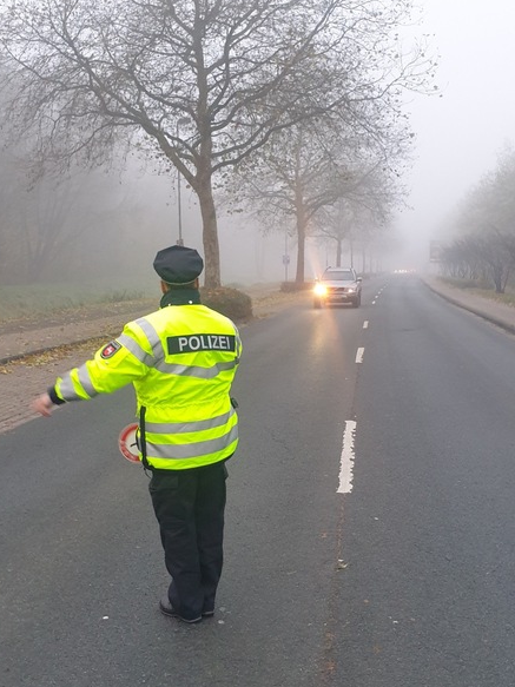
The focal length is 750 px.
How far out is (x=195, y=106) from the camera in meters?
23.0

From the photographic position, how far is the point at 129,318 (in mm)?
24144

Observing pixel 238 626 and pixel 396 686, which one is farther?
pixel 238 626

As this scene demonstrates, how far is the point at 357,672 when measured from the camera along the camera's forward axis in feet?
10.8

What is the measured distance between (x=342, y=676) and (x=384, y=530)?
190 centimetres

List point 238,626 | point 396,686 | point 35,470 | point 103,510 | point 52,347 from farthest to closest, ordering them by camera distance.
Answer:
point 52,347 → point 35,470 → point 103,510 → point 238,626 → point 396,686

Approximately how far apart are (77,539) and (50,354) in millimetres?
11214

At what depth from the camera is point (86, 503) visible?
18.9 feet

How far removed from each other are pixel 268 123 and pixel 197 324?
66.5 feet

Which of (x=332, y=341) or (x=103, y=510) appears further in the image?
(x=332, y=341)

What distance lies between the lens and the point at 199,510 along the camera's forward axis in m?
3.81

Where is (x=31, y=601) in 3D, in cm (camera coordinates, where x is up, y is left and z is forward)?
(-140, 123, 401)

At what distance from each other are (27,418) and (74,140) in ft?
70.5

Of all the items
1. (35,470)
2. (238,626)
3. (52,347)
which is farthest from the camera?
(52,347)

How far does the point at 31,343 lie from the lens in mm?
16941

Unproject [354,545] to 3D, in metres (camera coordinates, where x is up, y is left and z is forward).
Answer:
(-1.31, -0.63, 4.82)

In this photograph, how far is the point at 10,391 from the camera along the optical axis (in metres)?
11.1

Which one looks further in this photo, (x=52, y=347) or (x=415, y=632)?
(x=52, y=347)

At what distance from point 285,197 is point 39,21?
22936mm

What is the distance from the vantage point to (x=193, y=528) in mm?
3736

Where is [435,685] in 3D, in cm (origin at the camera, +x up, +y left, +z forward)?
(-148, -77, 319)

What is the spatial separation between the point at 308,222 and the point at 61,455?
142 ft

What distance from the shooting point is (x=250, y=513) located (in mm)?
5484
